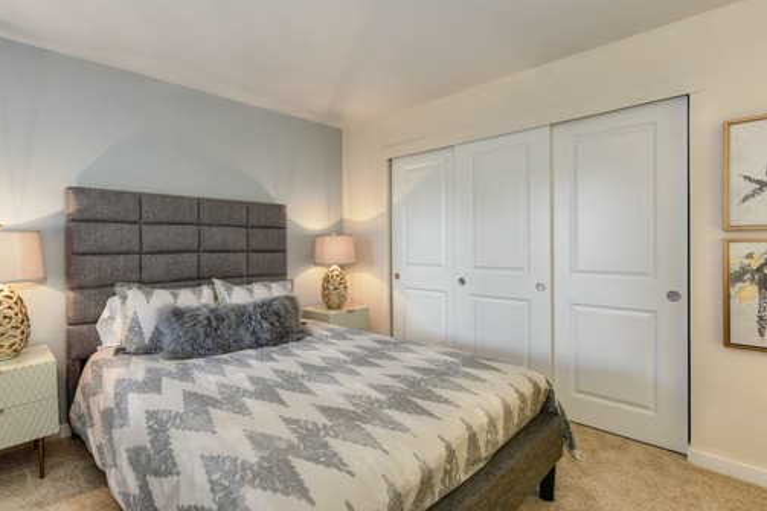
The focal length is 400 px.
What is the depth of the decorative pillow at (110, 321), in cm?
249.7
